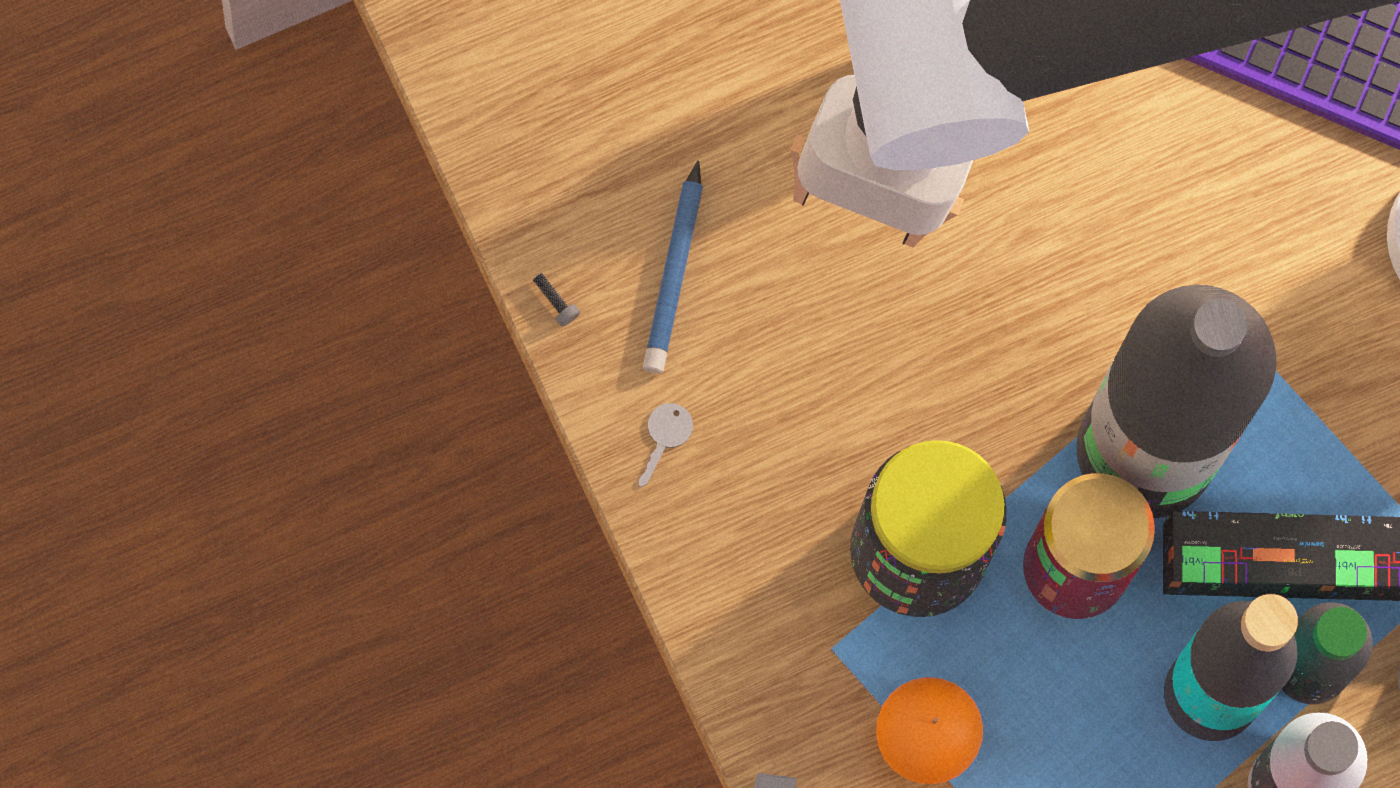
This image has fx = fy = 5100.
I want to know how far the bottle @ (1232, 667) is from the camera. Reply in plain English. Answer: The distance between the lens and the bottle @ (1232, 667) is 2.97 metres.
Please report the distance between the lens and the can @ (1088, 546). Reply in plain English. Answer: The distance between the lens and the can @ (1088, 546) is 3.02 metres.
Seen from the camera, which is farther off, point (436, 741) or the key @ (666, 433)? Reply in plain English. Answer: Ranking point (436, 741) and the key @ (666, 433) by depth, the farther comes out as point (436, 741).
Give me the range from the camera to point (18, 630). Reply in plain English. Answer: Point (18, 630) is at a depth of 3.92 metres.
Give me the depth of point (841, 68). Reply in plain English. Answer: The depth of point (841, 68) is 3.22 metres.
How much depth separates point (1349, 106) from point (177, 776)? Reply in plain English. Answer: Relative to the camera, point (177, 776) is deeper than point (1349, 106) by 0.69 metres.
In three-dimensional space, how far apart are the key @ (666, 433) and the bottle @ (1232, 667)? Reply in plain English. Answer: Between the key @ (666, 433) and the bottle @ (1232, 667), the distance is 0.40 metres.
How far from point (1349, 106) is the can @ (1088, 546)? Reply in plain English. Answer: The can @ (1088, 546) and point (1349, 106) are 0.38 metres apart.
